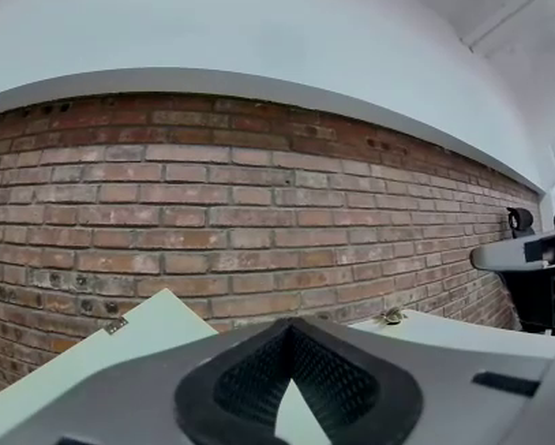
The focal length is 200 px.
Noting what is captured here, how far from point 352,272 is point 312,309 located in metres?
0.17

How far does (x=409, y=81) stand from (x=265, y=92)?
60.0 centimetres

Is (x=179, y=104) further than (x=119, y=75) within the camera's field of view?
Yes

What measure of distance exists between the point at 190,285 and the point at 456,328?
27.90 inches

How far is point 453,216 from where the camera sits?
0.79 meters

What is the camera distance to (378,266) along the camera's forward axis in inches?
24.97

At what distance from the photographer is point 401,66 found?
0.62 meters

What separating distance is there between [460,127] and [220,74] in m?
1.02

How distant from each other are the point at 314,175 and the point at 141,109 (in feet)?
1.86

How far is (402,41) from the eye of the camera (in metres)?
0.67

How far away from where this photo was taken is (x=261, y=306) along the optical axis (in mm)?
523

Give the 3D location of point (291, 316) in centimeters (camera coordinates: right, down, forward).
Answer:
(3.6, 25.7, 53.8)

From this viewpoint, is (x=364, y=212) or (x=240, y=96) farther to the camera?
(x=364, y=212)

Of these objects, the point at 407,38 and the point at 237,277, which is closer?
the point at 237,277

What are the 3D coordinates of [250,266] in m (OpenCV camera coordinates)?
(-0.071, 0.116, 0.531)

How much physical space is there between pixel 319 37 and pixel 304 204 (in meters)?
0.56

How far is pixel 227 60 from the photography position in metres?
0.43

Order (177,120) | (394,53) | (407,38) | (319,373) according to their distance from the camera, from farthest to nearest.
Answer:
(407,38), (394,53), (177,120), (319,373)

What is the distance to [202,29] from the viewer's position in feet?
1.39

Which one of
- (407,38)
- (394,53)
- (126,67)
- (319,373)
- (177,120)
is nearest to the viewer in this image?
(319,373)

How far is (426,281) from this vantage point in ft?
2.26

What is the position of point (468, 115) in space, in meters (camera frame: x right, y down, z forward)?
(0.994, -0.553, 0.747)

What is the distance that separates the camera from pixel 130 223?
46.6 cm
